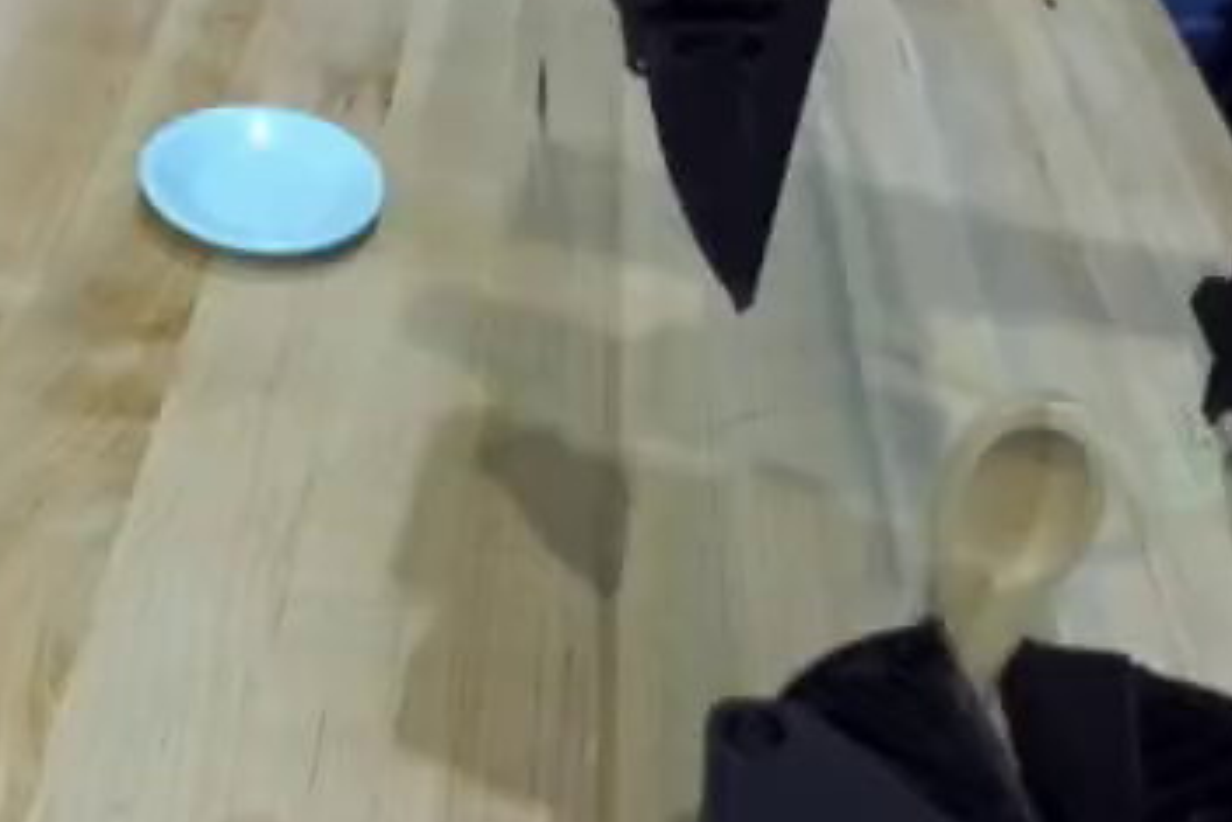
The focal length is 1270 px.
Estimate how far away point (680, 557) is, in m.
0.383
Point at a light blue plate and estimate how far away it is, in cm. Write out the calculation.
Location: (260, 176)
Endpoints: (141, 180), (383, 180)
Size in the image = 383 - 141 = 242 px
Real size ≈ 7.9 cm
Distance = focal length · real size / size in the image = 1270 · 7.9 / 242 = 41.5 cm
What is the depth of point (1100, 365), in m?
0.494
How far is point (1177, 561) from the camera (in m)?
0.432
